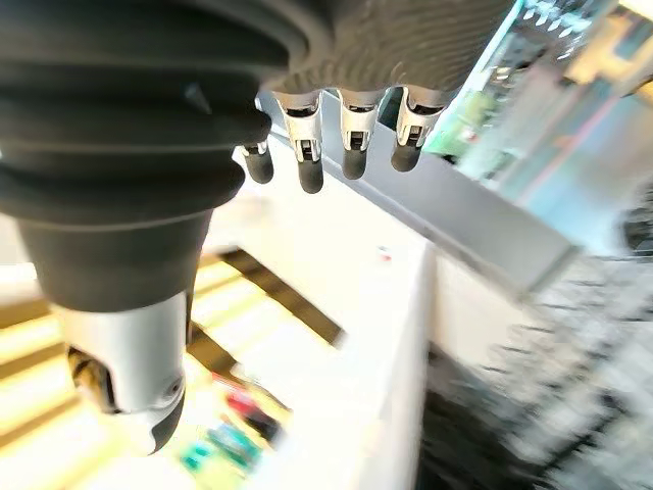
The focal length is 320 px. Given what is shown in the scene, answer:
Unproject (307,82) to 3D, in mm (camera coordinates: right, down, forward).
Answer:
(-1, -37, 67)

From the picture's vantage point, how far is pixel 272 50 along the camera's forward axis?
0.046 metres

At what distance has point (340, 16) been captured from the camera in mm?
49

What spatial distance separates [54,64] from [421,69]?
0.198 feet

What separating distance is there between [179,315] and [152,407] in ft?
0.074

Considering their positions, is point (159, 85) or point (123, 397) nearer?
point (159, 85)

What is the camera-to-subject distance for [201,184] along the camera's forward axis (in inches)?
2.07

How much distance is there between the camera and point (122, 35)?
0.112 ft

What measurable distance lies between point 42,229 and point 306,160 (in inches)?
4.83

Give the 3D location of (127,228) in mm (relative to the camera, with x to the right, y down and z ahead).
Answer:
(-28, -5, 48)

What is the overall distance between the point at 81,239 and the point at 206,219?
20 millimetres

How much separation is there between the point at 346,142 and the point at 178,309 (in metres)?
0.133

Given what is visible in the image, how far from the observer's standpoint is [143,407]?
0.071 meters

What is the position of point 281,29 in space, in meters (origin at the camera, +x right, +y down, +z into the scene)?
(-0.004, -0.032, 0.045)

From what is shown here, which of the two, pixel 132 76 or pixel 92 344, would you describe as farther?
pixel 92 344

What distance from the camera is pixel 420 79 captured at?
67mm

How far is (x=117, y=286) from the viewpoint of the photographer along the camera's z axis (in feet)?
0.183

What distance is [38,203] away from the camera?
0.041 metres

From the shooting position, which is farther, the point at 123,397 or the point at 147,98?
the point at 123,397

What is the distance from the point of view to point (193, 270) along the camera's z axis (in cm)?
6.6

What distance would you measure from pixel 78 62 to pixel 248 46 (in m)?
0.020
